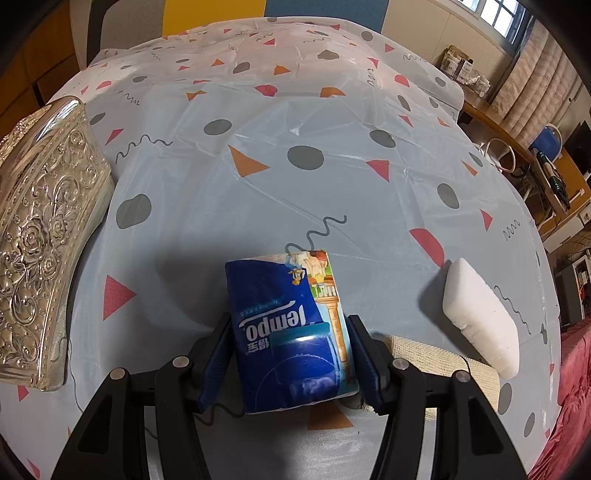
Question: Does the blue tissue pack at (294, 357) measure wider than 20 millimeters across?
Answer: Yes

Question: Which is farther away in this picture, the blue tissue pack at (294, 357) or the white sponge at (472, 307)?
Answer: The white sponge

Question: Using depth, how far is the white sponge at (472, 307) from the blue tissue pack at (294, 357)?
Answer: ~11.5 centimeters

